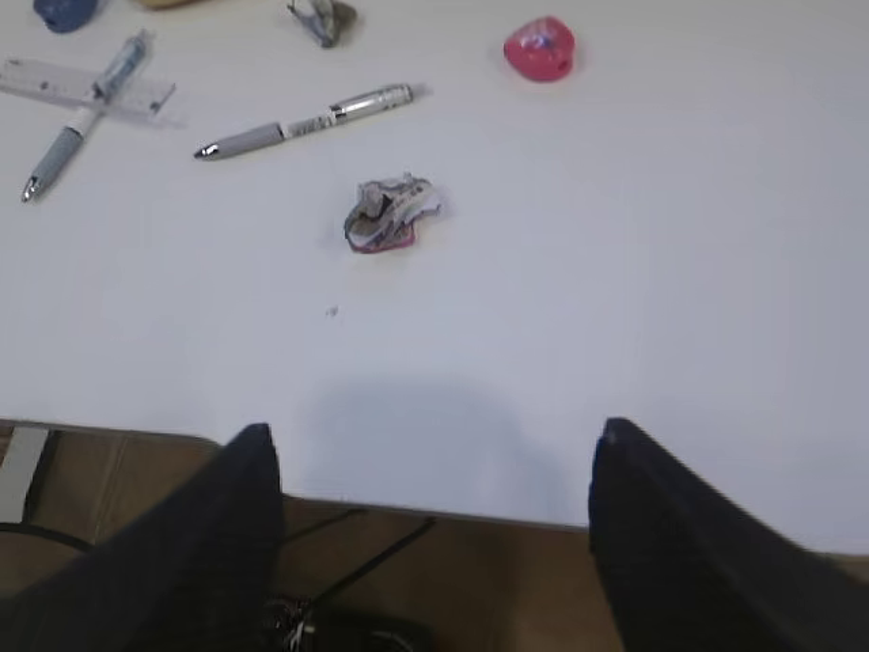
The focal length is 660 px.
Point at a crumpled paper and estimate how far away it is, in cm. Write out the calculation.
Pixel: (387, 215)
Edge pixels: (345, 223), (441, 202)
Apparent size = √((441 − 345)² + (223 − 202)²) = 98 px
True size ≈ 5.4 cm
Depth = focal length × true size ÷ apparent size = 660 × 5.4 ÷ 98 = 36.4 cm
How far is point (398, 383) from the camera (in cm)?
33.6
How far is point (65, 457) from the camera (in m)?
1.193
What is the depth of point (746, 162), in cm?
37.2
